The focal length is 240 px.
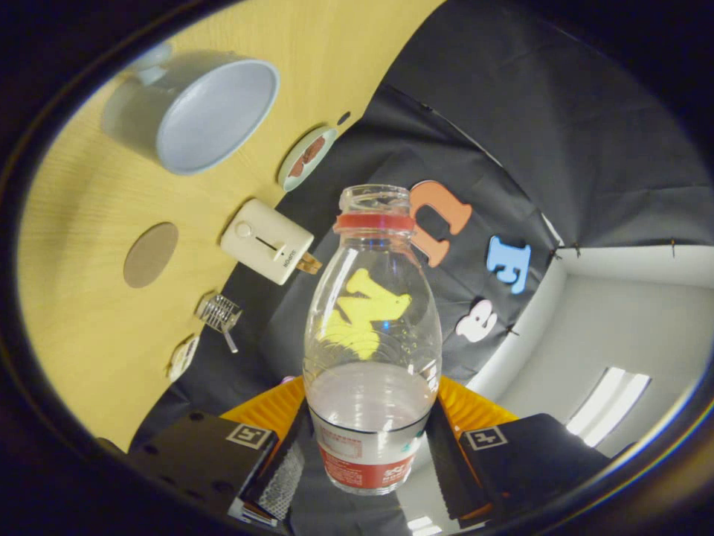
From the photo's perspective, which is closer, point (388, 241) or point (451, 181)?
point (388, 241)

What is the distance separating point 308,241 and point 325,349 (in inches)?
14.54

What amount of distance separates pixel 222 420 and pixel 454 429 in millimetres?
86

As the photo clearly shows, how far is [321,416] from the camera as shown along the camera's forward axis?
8.3 centimetres

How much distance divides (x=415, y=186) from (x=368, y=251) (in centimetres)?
85.6

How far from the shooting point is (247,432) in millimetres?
58

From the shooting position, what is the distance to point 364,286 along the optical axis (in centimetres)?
8.5

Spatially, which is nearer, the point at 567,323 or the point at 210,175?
the point at 210,175

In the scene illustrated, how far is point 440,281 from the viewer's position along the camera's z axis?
98.2 centimetres

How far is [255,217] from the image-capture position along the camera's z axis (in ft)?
1.314

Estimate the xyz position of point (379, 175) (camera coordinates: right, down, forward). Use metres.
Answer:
(0.075, -0.371, 0.792)

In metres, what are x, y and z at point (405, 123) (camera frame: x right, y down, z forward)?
(0.175, -0.635, 0.766)

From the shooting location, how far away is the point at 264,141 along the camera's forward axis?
11.83 inches

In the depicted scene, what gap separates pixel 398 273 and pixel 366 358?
0.121 feet

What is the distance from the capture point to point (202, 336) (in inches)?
29.34

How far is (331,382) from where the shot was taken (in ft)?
0.272

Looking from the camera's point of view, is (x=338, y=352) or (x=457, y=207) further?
(x=457, y=207)

